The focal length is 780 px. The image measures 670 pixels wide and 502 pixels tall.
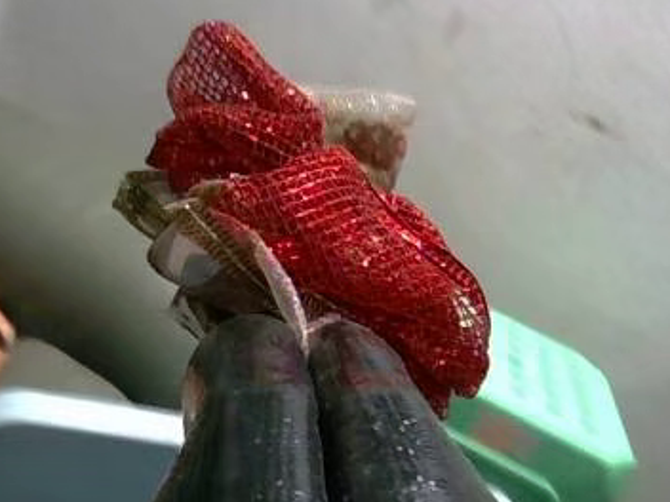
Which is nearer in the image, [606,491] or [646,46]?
[606,491]

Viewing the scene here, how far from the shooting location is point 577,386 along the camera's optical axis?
893 mm

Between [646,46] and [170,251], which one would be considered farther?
[646,46]

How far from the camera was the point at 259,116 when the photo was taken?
0.124 metres

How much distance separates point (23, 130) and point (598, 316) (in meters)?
0.756

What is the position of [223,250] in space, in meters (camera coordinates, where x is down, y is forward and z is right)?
(0.000, 0.107, -0.016)

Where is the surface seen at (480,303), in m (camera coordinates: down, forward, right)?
(0.008, 0.117, 0.021)

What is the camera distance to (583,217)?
40.77 inches

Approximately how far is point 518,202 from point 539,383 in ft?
0.975

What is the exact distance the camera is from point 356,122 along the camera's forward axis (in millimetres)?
139

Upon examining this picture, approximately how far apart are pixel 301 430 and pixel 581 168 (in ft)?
3.335

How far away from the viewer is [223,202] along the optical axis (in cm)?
10.6

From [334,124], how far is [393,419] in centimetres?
7.5

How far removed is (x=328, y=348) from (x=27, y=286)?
74.4 cm

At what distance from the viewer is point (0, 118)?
2.857 feet

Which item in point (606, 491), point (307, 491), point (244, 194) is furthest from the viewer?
point (606, 491)

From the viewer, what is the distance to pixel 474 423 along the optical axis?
773 millimetres

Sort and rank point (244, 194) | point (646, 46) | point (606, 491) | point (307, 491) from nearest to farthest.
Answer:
1. point (307, 491)
2. point (244, 194)
3. point (606, 491)
4. point (646, 46)

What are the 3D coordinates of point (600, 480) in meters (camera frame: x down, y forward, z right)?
(0.222, 0.768, 0.253)

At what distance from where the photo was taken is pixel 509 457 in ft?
2.542

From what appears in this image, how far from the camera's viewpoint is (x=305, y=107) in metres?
0.130

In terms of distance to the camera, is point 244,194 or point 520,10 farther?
point 520,10

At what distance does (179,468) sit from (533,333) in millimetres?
957
